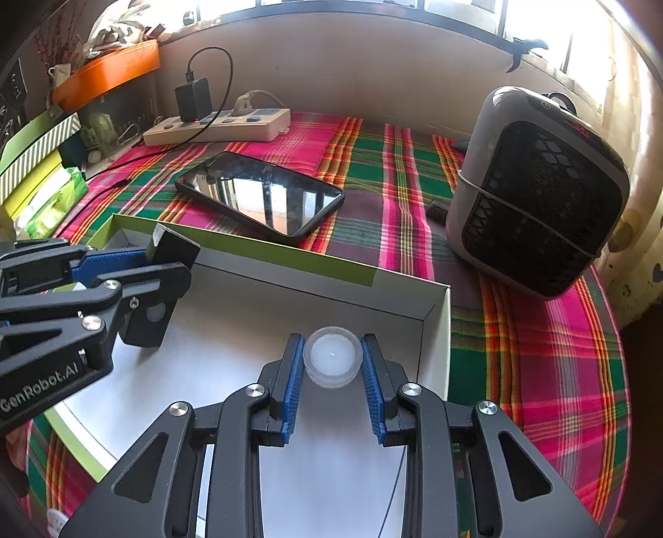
What's the distance to the small round white jar at (332, 362) from the camera position? A rough figure will do. Answer: 108 millimeters
So how far is the grey heater at (538, 194) from the small round white jar at (332, 362)? A rough figure will do. Answer: 144 millimeters
which one closer to camera, pixel (395, 239) or the grey heater at (538, 194)? Answer: the grey heater at (538, 194)
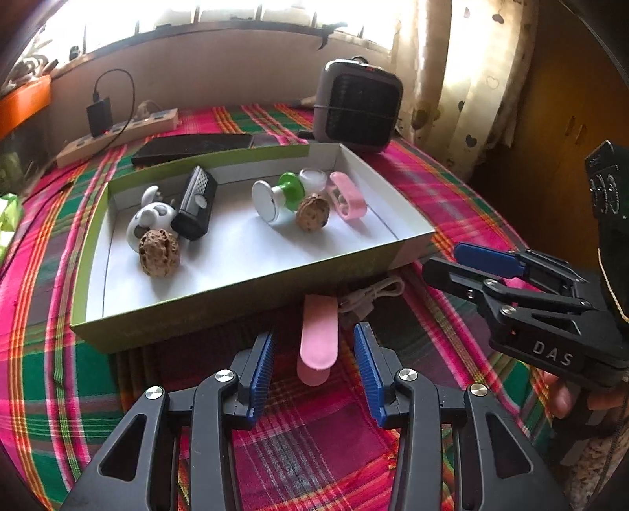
What's the distance to the box at (220, 311) from the camera position? A rough figure will do. Answer: 117 millimeters
So how far is the walnuts at (159, 254) from the pink clip at (319, 338)? A rough figure will do. Answer: 104 millimeters
which one closer to camera, pixel (228, 109) or the pink clip at (319, 338)? Answer: the pink clip at (319, 338)
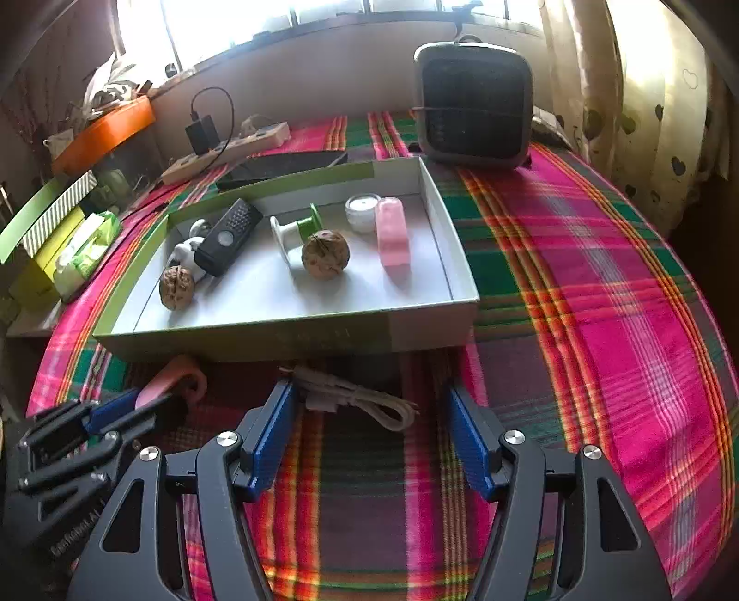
What's the distance to the walnut at (326, 254) from the camera position? A rough figure will do. Answer: 154 millimeters
So how far is the plaid cloth at (601, 324) from the green-and-white spool at (296, 231)? A rough figure will do. Answer: 199 millimeters
which one closer to camera, the black remote at (229, 236) or the plaid cloth at (601, 324)? Answer: the plaid cloth
